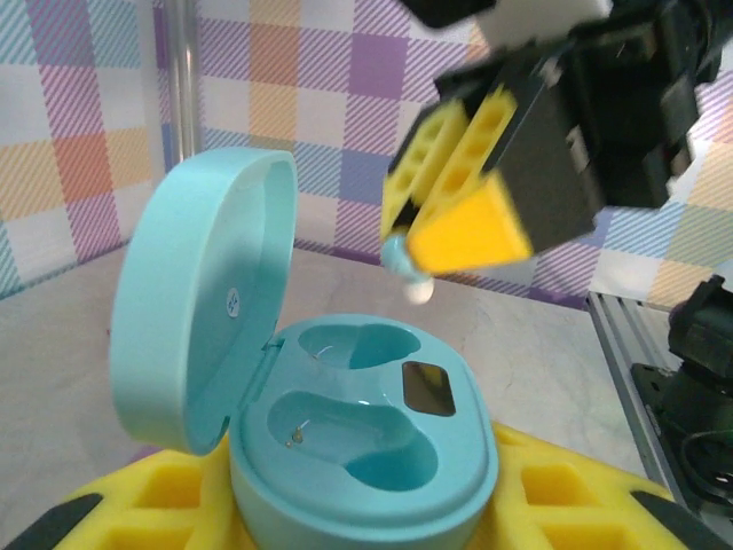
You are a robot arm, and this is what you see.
The photo places the case at pixel x=367, y=424 at a depth of 7.0 cm.
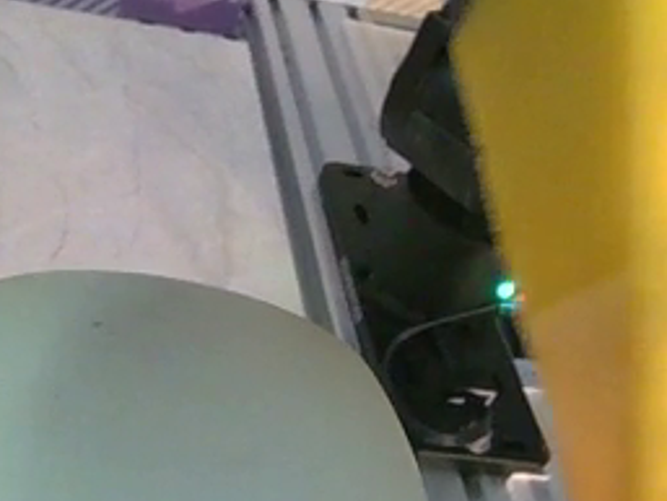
The photo places point x=585, y=123 at a depth of 8.7 cm.
